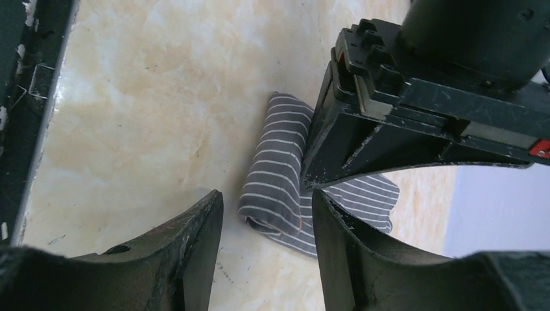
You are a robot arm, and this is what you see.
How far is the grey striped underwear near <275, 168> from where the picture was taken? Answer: 5.9 in
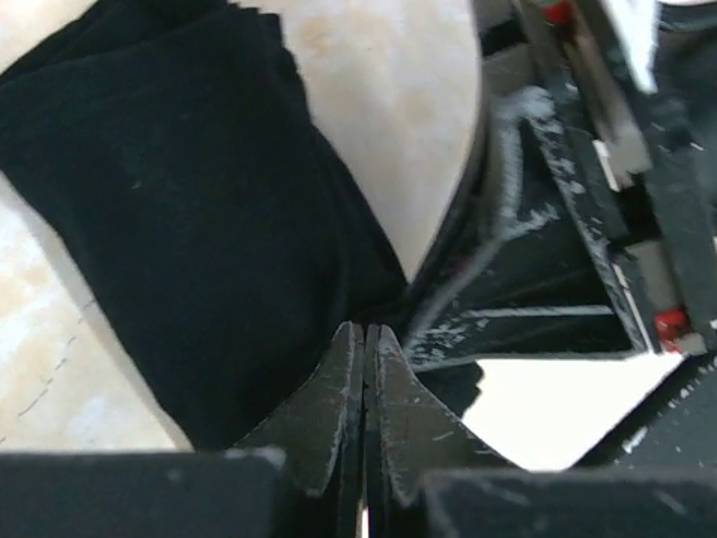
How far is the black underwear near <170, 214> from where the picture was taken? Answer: 8.3 in
